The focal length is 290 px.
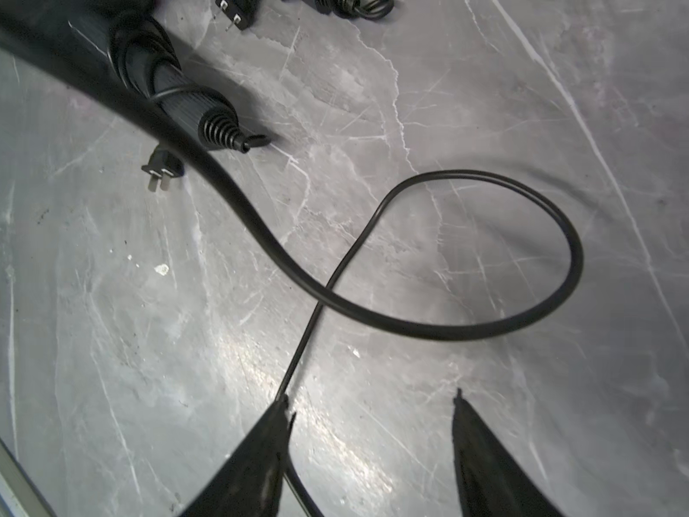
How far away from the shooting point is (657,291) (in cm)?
16.3

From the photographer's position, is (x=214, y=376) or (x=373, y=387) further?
(x=214, y=376)

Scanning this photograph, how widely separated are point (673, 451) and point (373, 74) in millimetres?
296

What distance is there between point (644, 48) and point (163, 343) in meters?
0.41

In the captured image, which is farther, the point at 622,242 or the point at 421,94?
the point at 421,94

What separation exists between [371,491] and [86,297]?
0.28m

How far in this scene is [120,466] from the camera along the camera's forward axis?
0.24m

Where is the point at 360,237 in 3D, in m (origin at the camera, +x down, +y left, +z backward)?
(-0.015, -0.013, -0.214)

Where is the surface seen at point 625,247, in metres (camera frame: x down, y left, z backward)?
(-0.007, -0.174, -0.170)

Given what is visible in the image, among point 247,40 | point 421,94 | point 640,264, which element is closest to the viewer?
point 640,264

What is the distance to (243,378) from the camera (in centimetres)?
22.3

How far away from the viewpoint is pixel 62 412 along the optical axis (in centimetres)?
26.0

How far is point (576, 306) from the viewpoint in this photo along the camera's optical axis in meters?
0.17

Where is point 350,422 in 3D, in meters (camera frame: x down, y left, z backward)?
(0.103, -0.005, -0.198)

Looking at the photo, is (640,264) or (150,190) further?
(150,190)

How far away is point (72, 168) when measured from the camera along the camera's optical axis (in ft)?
0.99

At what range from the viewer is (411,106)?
0.22 metres

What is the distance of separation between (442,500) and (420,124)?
235 millimetres

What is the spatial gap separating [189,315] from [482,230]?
0.761 feet

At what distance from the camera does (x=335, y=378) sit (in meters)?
0.20

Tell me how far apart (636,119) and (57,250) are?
0.48 metres

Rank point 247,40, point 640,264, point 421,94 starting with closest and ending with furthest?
point 640,264
point 421,94
point 247,40

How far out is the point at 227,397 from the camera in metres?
0.22
